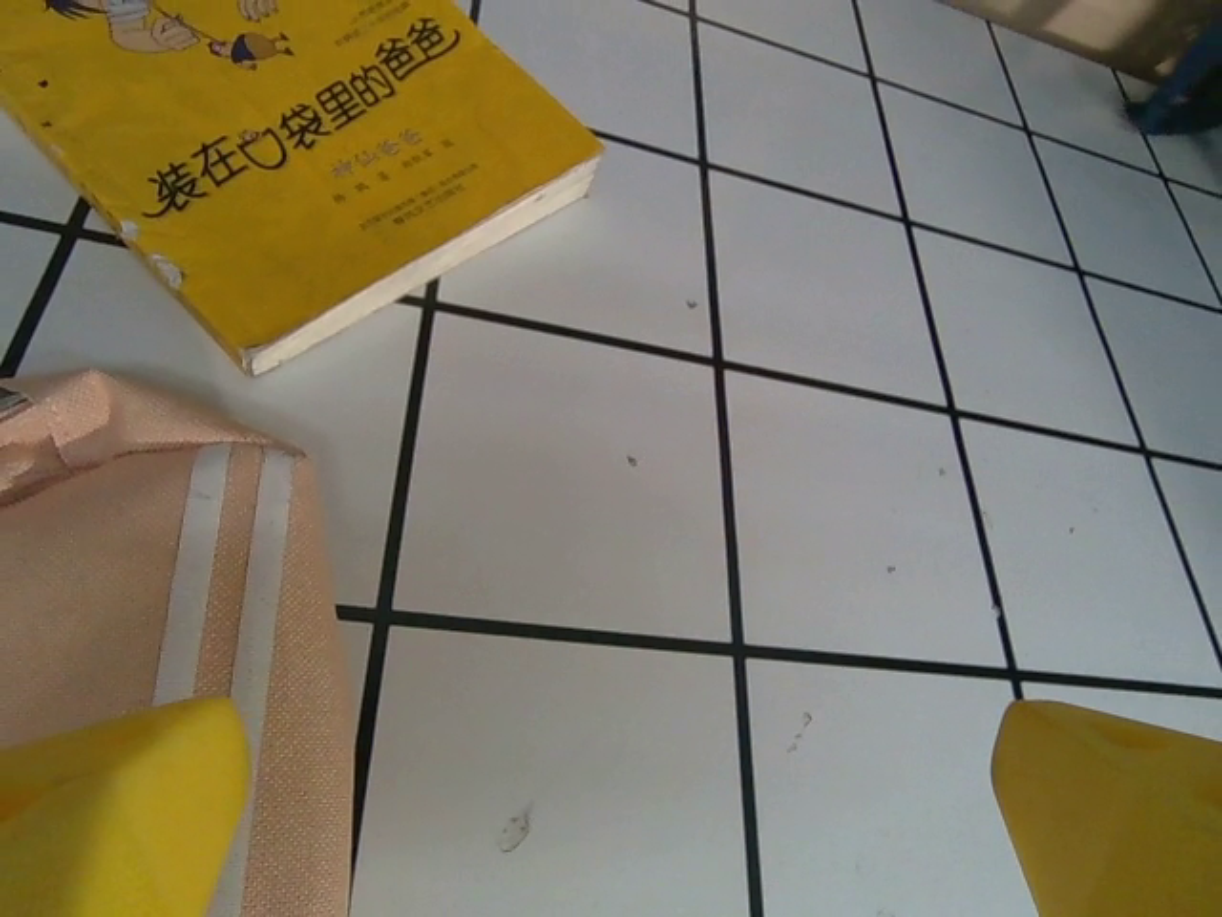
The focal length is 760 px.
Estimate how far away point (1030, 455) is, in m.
0.29
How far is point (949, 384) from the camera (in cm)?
29.7
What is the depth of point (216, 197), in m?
0.22
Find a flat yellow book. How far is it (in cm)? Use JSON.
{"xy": [289, 134], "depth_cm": 23.3}
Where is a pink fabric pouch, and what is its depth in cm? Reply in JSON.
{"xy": [134, 575], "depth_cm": 15.4}
